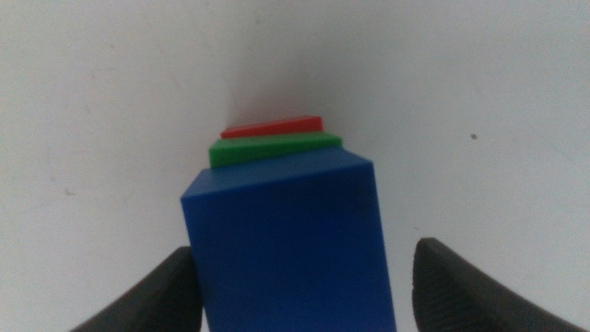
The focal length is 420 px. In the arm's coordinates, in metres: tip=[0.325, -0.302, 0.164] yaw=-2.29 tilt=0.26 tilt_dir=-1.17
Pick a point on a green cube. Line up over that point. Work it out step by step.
Green cube: at (275, 147)
Where the gripper would land: (312, 268)
Offset right in the picture: about -0.004 m
Offset up in the picture: about 0.029 m
Picture right, in the arm's axes = (cos(yaw), sin(yaw)) = (cos(-2.29), sin(-2.29)) = (-0.659, -0.752)
Picture up, in the arm's axes = (-sin(yaw), cos(yaw)) = (0.752, -0.659)
Move = offset right * picture right + offset up * picture up = -0.004 * (-0.659, -0.752) + 0.029 * (0.752, -0.659) = (0.024, -0.016) m
Goal = tip + move = (0.325, -0.302) + (0.024, -0.016) = (0.349, -0.318) m
Length of the move = sqrt(0.024^2 + (-0.016)^2) = 0.029 m
Lined up already (within 0.02 m)? 0.029 >= 0.02, so no
